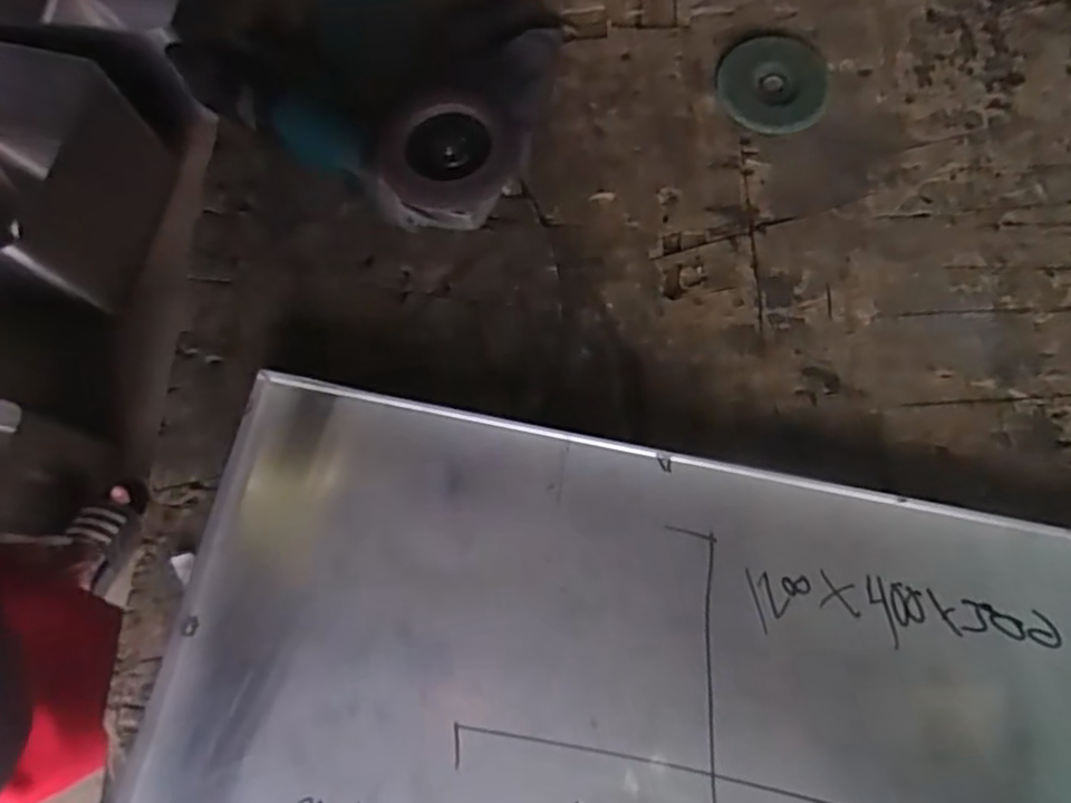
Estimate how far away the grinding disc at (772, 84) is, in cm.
58.5
